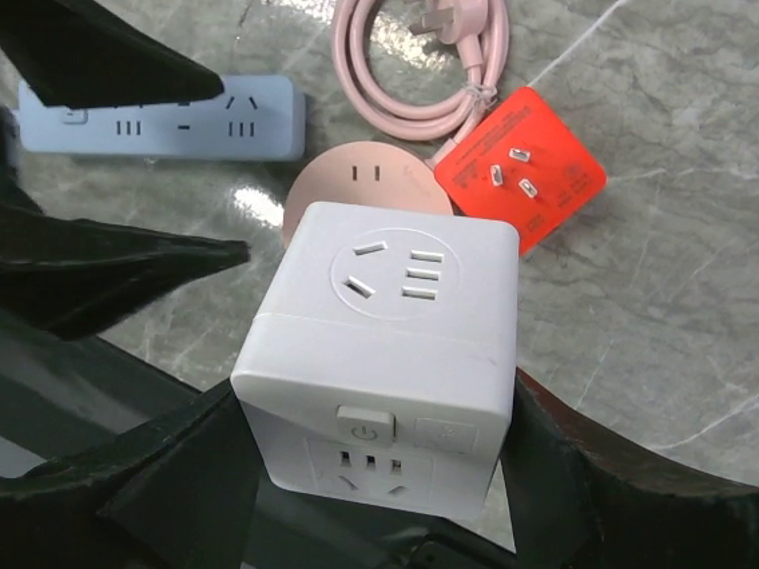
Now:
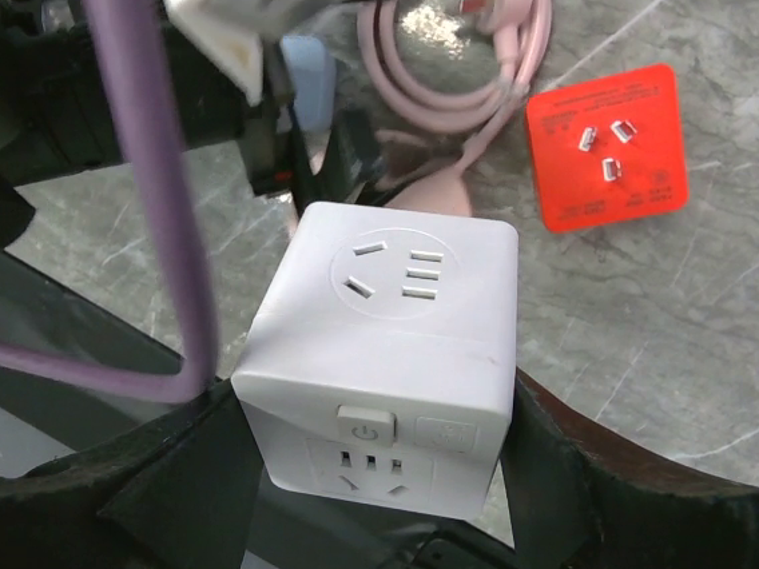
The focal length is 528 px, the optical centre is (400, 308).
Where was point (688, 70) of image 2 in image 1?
[628, 86]
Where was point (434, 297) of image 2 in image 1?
moved
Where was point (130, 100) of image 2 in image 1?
moved
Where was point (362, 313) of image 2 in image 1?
moved
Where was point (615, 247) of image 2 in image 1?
[575, 253]
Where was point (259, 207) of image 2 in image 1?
[243, 233]
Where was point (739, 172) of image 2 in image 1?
[683, 178]
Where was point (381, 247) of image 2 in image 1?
moved
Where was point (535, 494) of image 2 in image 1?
on the gripper
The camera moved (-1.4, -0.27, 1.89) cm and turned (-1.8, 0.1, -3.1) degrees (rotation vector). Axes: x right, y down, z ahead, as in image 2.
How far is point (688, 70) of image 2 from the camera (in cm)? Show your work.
Match in image 1: (628, 86)
Lens distortion: small
With the camera's turn undone = (628, 86) rotated by (1.8, -0.1, 3.1) degrees = (642, 79)
Parallax in x = 642 - 688 = -46 px
Pixels from centre = 642 - 400 = 242 px
Depth = (focal length × move right - pixels from centre × move ahead) / parallax = (528 × (-1.4) - 242 × 1.89) / (-46) = (-739.2 - 457.38) / (-46) = -1196.58 / (-46) = 26.0 cm
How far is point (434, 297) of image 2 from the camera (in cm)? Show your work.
Match in image 1: it moved, so can't triangulate
Estimated depth ≈ 12.1 cm
